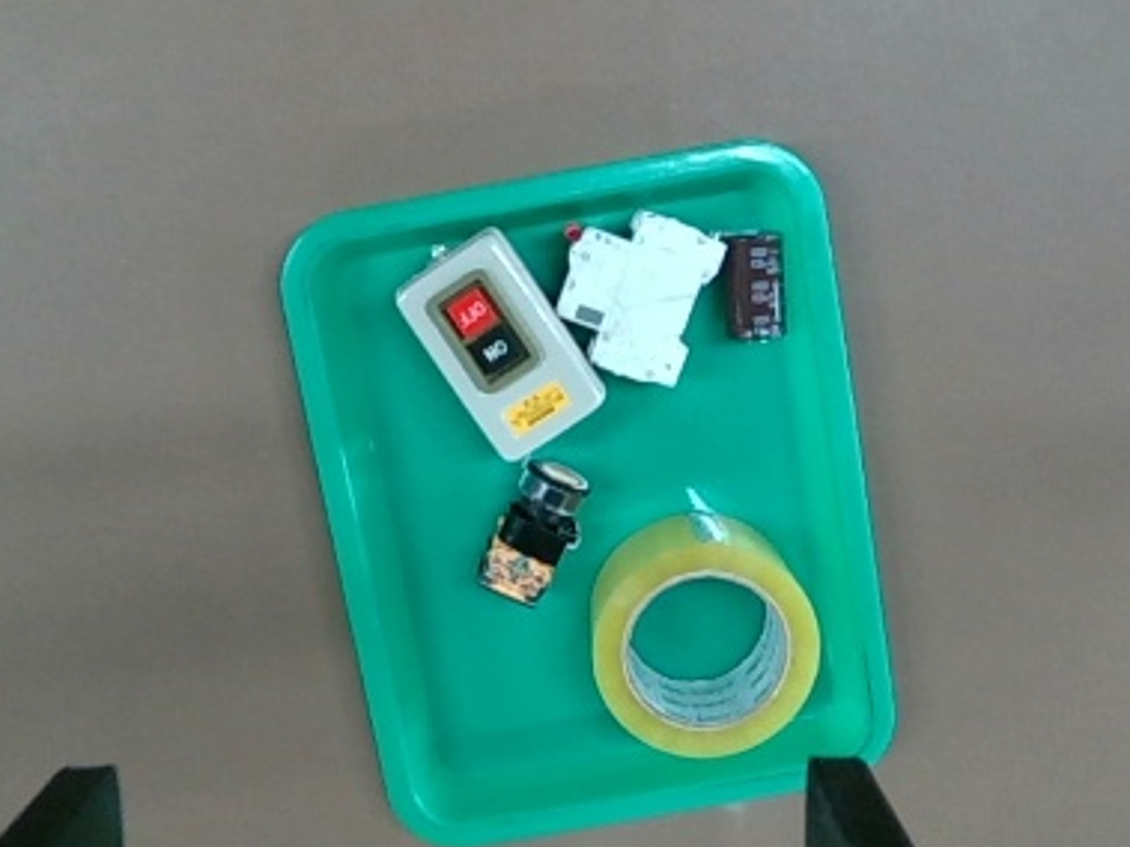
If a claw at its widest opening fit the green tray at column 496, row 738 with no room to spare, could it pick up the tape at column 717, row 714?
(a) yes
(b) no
(a) yes
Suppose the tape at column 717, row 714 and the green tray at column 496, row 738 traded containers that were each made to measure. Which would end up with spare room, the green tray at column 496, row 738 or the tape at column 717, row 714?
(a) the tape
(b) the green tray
(a) the tape
